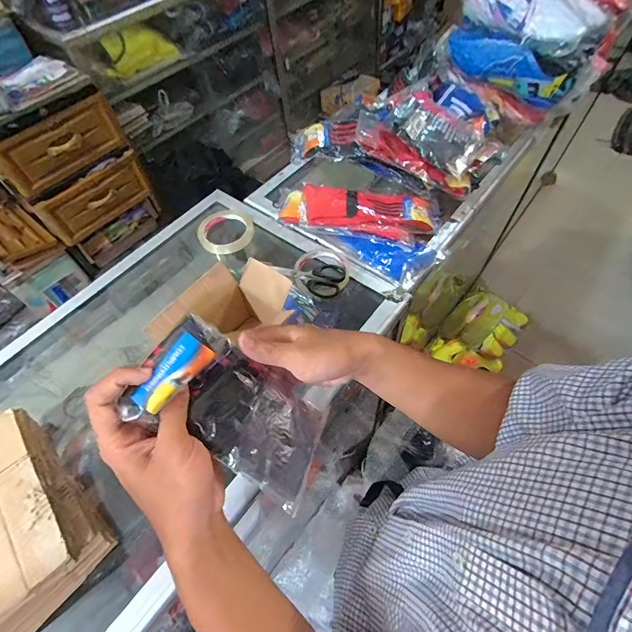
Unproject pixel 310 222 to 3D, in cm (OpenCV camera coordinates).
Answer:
(-1.0, -16.2, 65.0)

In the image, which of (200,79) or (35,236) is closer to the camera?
(35,236)

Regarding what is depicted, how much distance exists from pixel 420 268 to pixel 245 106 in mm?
1806

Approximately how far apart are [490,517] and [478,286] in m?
1.603

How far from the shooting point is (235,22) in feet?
5.770

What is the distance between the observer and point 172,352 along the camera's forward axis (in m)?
0.291

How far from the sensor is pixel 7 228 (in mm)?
1476

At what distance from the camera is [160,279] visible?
1913mm

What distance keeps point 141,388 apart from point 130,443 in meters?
0.044

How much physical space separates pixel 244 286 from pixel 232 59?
1.833 metres

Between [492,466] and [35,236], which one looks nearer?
[492,466]

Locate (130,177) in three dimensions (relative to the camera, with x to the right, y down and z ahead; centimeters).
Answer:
(-76.3, -57.0, 153.4)

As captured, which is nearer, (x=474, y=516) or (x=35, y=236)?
(x=474, y=516)

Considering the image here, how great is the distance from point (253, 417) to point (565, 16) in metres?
0.911

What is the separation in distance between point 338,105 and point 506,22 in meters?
2.067

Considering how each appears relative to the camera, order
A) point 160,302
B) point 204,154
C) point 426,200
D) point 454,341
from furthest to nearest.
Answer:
point 160,302
point 204,154
point 454,341
point 426,200

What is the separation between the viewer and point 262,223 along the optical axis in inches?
26.90

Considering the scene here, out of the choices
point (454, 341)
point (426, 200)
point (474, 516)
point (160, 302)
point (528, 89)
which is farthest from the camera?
point (160, 302)

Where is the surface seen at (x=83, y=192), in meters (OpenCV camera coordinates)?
(-0.885, -0.470, 1.419)

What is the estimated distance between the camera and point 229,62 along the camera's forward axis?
1.822 metres

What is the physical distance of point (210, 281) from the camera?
477 millimetres

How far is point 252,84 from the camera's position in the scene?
1978 millimetres

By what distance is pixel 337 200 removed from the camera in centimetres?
67.9
